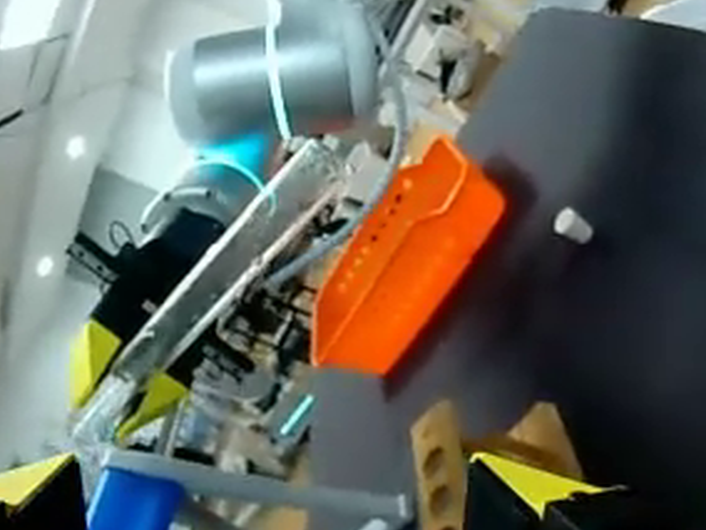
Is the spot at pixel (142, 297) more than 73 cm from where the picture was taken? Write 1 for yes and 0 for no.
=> 0
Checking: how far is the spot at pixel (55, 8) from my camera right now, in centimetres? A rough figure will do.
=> 281 cm.
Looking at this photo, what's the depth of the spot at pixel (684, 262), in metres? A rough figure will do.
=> 0.29 m.
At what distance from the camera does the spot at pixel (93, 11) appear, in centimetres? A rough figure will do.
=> 321 cm.
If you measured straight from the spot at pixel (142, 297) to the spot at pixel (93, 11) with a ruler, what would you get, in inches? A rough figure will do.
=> 153 in.
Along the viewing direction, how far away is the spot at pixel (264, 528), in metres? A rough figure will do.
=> 2.92 m.
